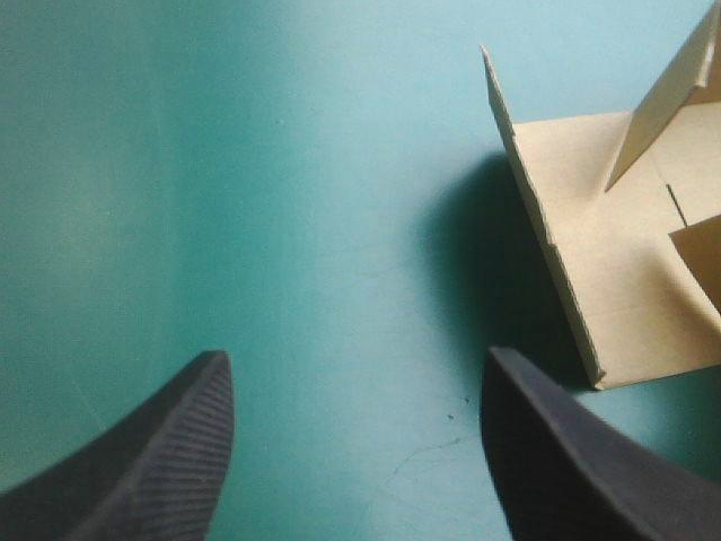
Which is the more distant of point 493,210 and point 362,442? Point 493,210.
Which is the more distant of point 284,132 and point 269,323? Point 284,132.
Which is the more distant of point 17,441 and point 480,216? Point 480,216.
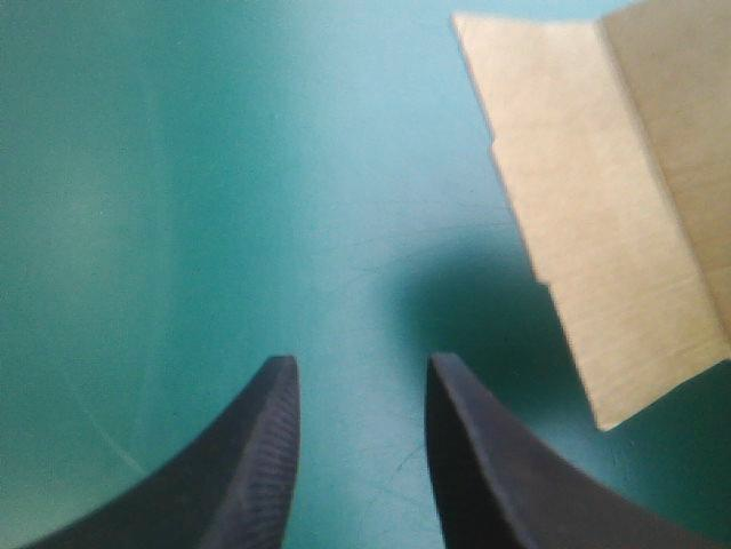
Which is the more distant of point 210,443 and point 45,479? Point 45,479.
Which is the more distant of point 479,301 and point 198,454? Point 479,301.
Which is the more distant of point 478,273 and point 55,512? Point 478,273.
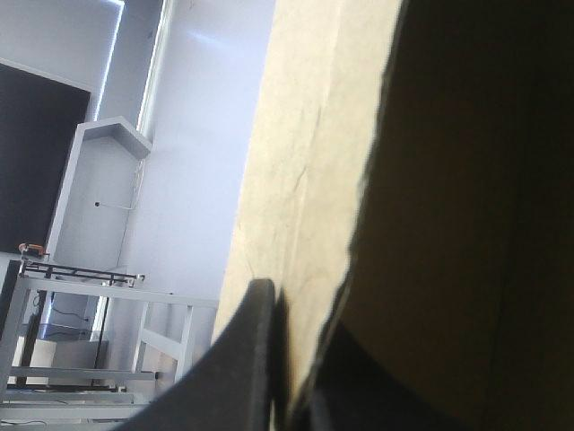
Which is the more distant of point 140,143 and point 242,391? Point 140,143.
